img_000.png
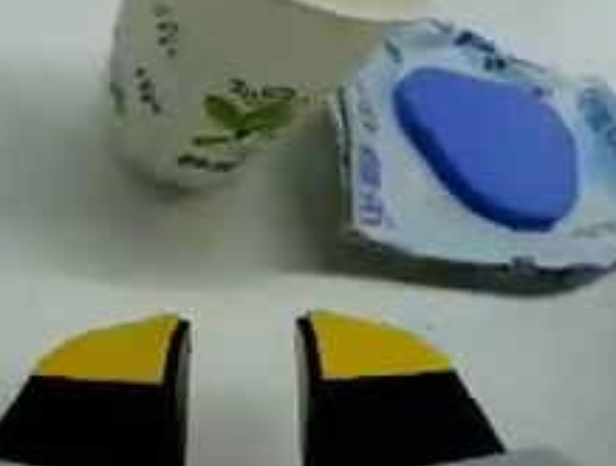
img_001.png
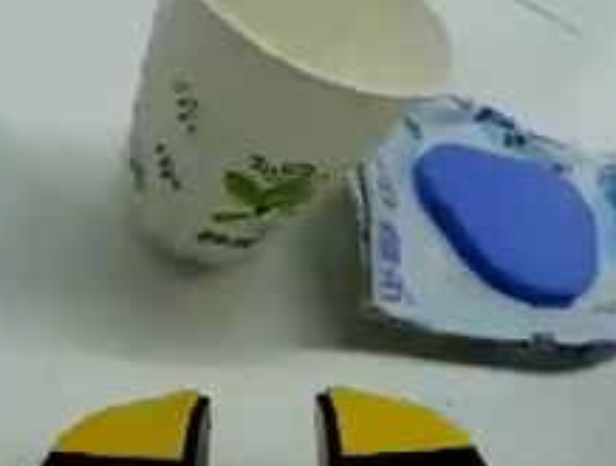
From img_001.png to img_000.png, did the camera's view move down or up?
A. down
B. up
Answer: A
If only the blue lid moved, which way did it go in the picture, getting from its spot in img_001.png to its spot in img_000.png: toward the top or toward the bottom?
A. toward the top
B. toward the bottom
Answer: A
